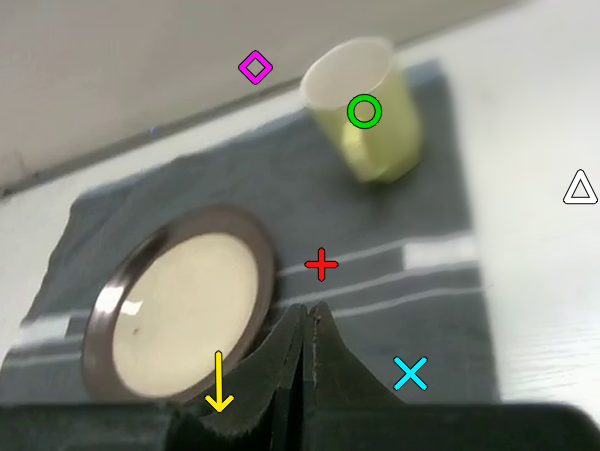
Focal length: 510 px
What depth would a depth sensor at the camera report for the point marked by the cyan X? 14 inches.
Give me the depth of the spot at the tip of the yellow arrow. 3 inches.
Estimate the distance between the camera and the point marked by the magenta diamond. 27 inches.
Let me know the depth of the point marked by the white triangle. 15 inches.
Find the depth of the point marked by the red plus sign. 18 inches.
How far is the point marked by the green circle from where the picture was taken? 15 inches.
